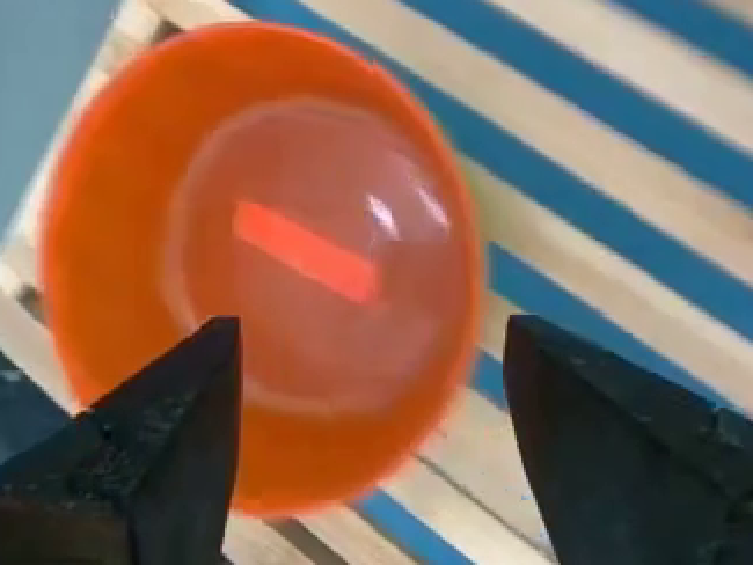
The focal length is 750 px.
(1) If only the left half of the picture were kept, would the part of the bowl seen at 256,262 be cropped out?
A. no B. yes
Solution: A
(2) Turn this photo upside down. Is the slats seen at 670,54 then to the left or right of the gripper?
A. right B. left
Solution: B
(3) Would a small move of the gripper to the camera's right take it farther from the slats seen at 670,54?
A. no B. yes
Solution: A
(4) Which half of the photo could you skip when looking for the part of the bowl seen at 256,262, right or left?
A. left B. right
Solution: B
